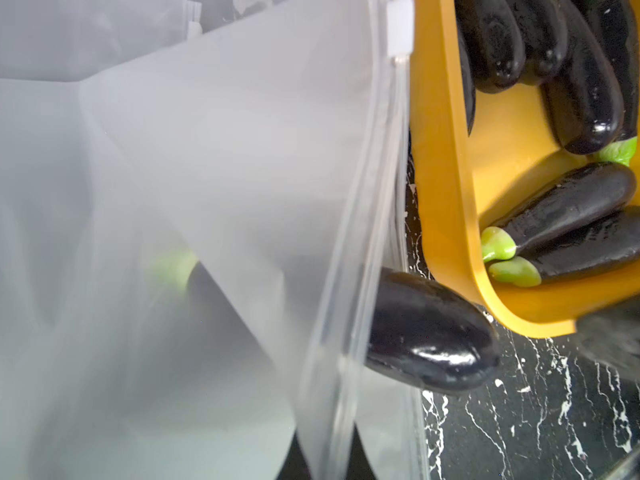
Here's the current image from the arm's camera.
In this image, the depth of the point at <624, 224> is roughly 20.8 cm.
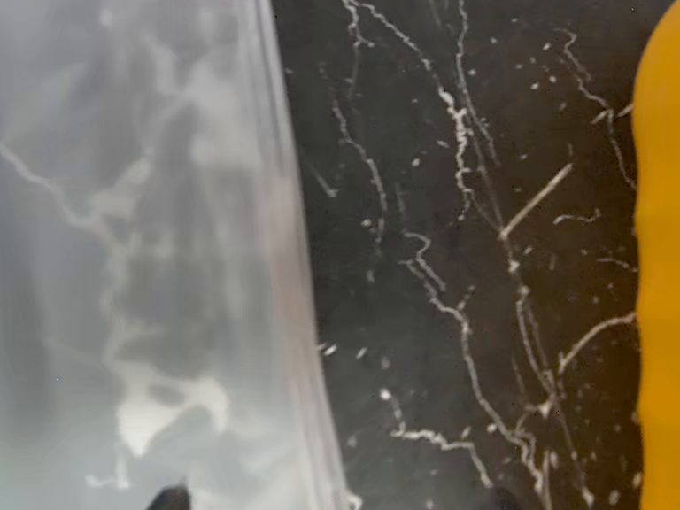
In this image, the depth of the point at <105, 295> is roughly 15.1 cm.
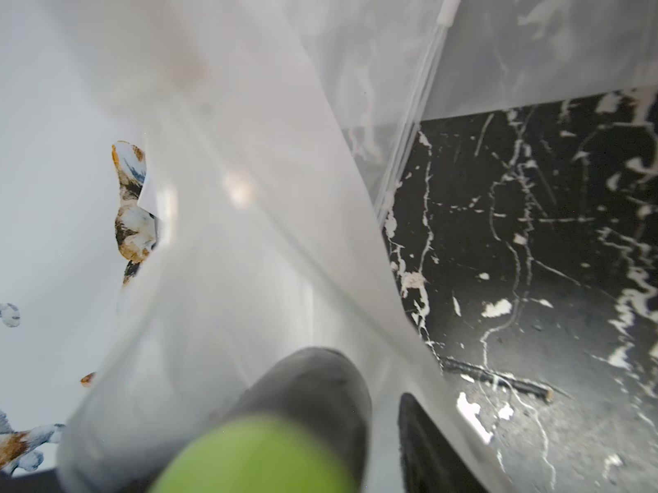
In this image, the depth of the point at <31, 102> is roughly 38.9 cm.
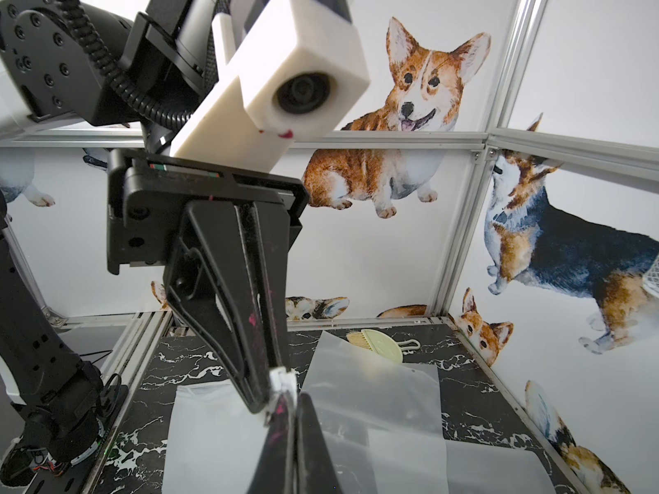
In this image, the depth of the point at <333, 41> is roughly 6.9 cm.
